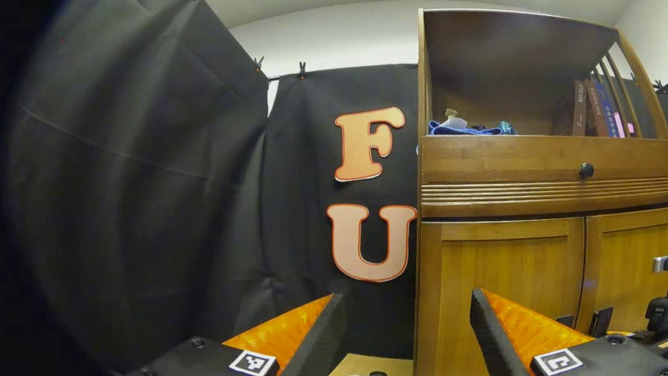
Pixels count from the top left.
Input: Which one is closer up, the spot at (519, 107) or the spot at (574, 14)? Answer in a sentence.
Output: Weighing the spot at (519, 107) against the spot at (574, 14) for camera distance, the nearer is the spot at (519, 107).
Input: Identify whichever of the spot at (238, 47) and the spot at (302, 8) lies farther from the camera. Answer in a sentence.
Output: From the camera's viewpoint, the farther of the spot at (238, 47) and the spot at (302, 8) is the spot at (302, 8).
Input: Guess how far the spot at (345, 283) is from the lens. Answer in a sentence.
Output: Judging by eye, the spot at (345, 283) is 93.8 cm from the camera.
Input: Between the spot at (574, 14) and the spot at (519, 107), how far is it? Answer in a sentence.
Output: As the crow flies, the spot at (519, 107) to the spot at (574, 14) is 196.8 cm.
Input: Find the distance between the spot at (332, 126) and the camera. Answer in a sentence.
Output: The estimated depth of the spot at (332, 126) from the camera is 105.6 cm.
